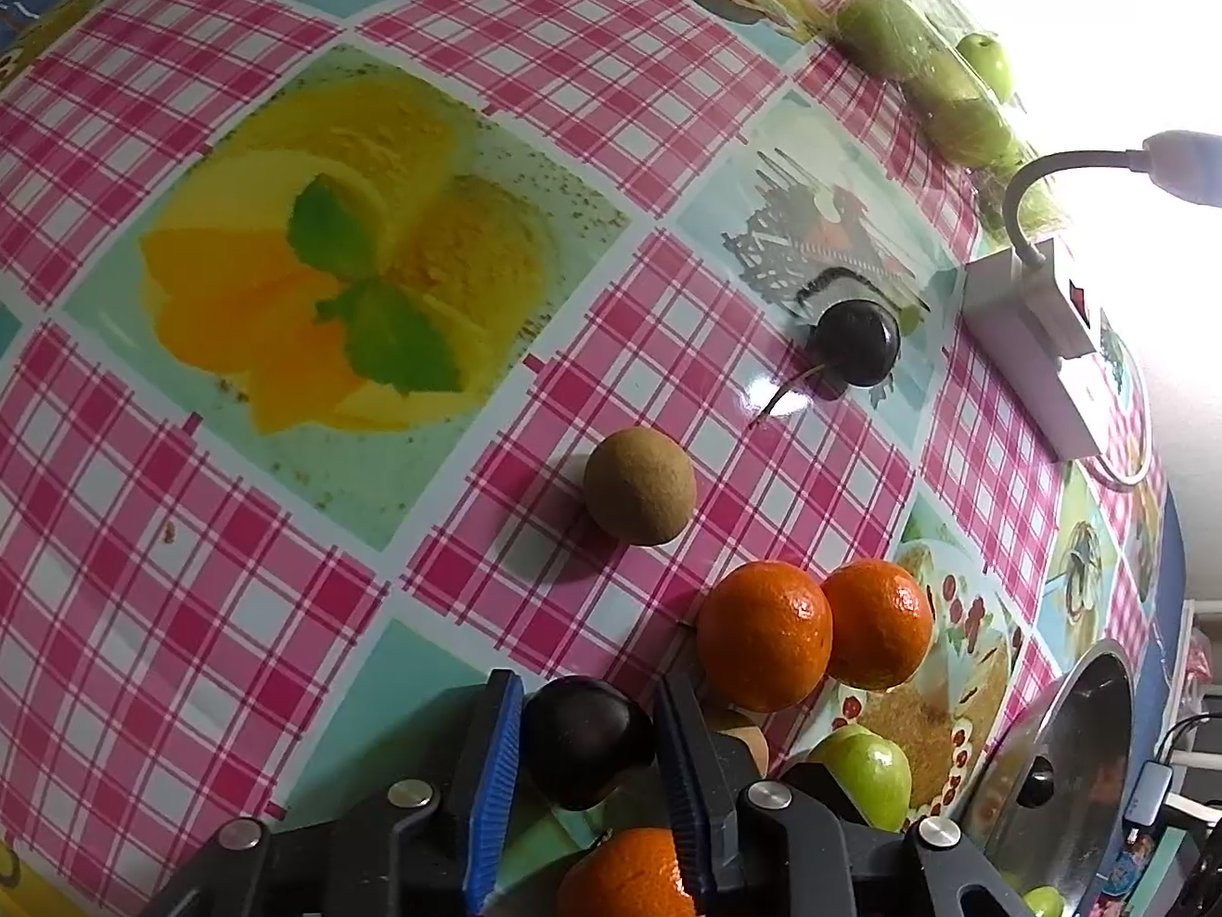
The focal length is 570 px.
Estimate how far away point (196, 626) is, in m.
0.10
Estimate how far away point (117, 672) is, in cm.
9.4
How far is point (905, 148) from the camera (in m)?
0.19
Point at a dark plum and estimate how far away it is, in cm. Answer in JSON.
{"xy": [588, 742], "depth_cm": 10.9}
